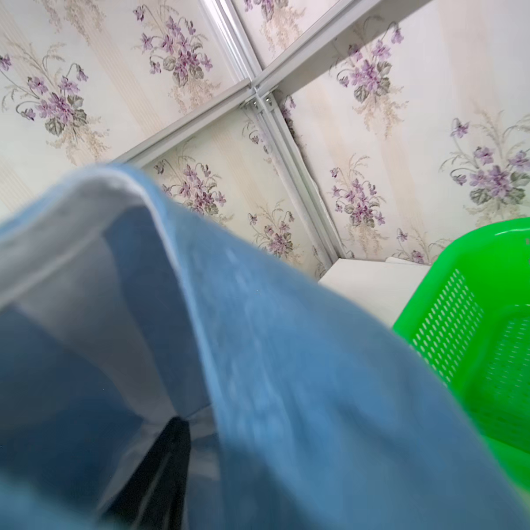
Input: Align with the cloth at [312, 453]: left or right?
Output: right
